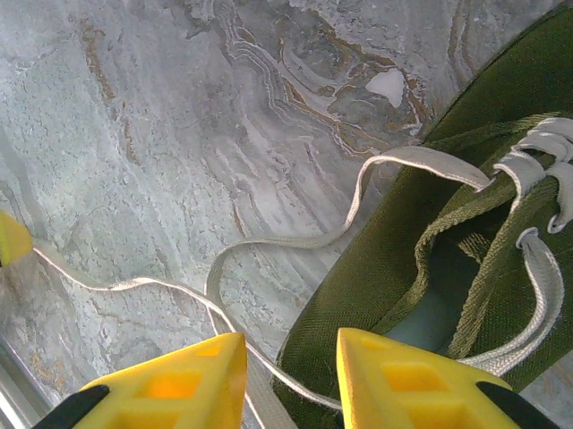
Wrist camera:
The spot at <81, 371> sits 23.1 centimetres from the camera.
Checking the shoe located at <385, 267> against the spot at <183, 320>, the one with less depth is the shoe located at <385, 267>.
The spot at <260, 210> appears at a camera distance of 20.3 centimetres.
